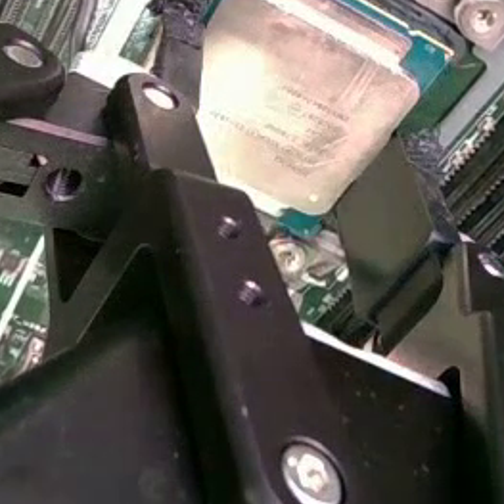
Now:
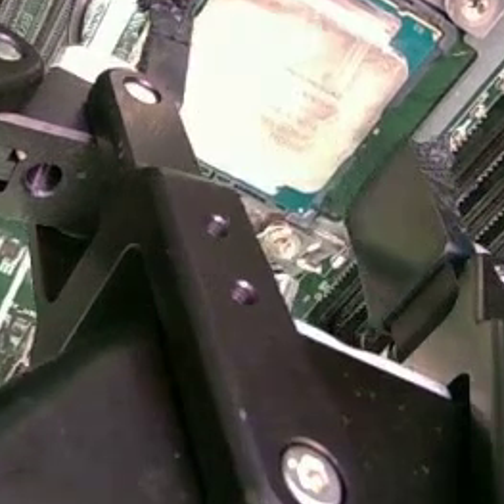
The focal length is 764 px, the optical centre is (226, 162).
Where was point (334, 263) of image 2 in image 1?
[339, 276]
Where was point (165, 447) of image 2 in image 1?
on the gripper
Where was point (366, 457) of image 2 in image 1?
on the gripper
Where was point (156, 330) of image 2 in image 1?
on the gripper
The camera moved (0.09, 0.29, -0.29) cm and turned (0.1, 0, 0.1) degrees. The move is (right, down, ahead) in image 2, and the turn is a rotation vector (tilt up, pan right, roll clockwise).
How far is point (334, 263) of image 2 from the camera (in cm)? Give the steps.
In image 1: (339, 276)
Lens distortion: small
Without the rotation = (339, 276) rotated by (-0.1, 0, -0.1) degrees = (339, 277)
Disparity in y = 277 - 263 = 14 px
Pixels from centre = 277 - 162 = 115 px
Depth = (focal length × move down - pixels from centre × move ahead) / disparity = (764 × 0.29 - 115 × (-0.29)) / 14 = (221.56 - (-33.35)) / 14 = 254.91 / 14 = 18.2 cm
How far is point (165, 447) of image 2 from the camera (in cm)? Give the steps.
In image 1: it moves with the camera, so can't triangulate
Depth by eye ≈ 6.5 cm
